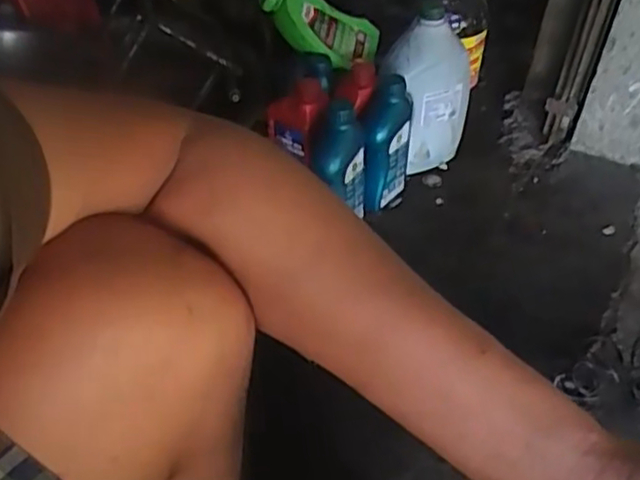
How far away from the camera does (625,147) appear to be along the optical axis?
1271mm

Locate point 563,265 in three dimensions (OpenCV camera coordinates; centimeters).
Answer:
(40.2, 4.3, 108.4)

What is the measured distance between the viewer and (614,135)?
1.273 metres

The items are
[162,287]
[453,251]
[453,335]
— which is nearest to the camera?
[162,287]

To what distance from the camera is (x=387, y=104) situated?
109.3cm

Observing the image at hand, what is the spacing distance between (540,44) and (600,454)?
1.186m

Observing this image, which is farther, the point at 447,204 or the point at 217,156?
the point at 447,204

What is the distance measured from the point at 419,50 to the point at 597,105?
15.53 inches

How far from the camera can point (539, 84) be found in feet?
4.409

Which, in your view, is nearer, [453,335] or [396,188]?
[453,335]

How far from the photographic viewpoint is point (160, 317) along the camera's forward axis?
291 mm

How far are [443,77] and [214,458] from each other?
0.937 metres

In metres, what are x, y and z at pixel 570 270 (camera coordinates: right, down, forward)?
(0.413, 0.050, 1.078)

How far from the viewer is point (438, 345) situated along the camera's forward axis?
0.328 metres

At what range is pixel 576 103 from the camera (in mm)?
1275

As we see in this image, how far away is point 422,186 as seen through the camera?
4.103ft

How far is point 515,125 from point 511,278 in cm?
45.2

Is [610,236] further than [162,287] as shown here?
Yes

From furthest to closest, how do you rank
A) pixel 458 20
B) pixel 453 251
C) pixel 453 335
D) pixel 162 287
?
1. pixel 458 20
2. pixel 453 251
3. pixel 453 335
4. pixel 162 287

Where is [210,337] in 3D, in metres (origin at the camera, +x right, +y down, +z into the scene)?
(-0.051, 0.046, 0.315)

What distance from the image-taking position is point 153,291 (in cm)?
29.4

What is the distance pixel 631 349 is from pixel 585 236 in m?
0.255

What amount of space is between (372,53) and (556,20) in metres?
0.394
